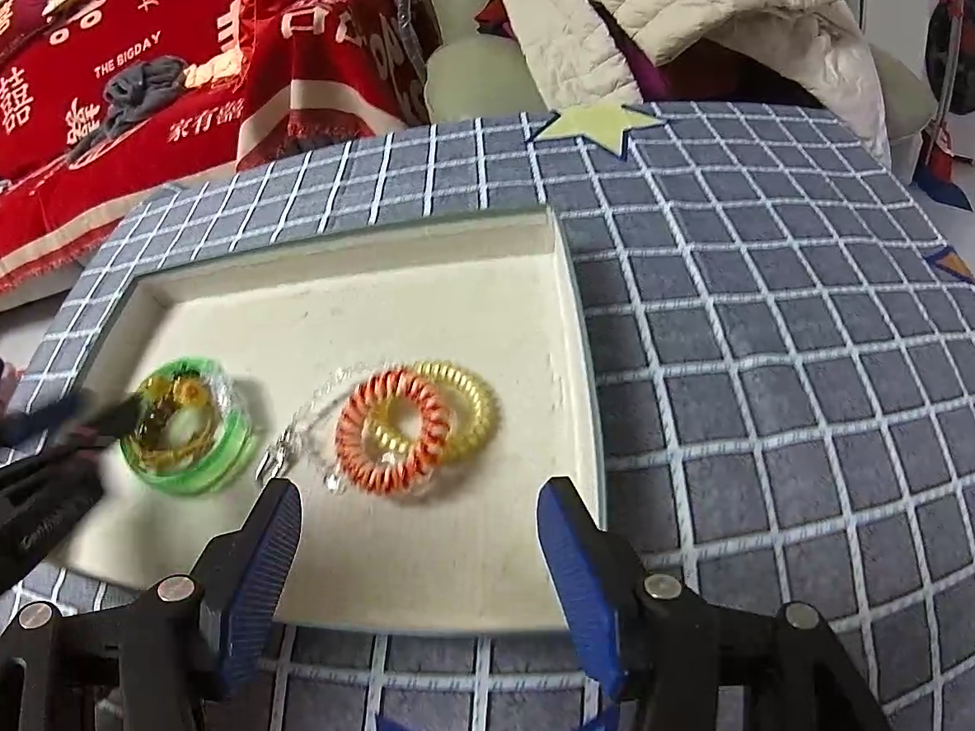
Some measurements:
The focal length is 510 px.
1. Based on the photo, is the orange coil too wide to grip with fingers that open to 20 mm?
Yes.
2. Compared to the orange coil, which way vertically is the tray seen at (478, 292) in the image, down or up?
Up.
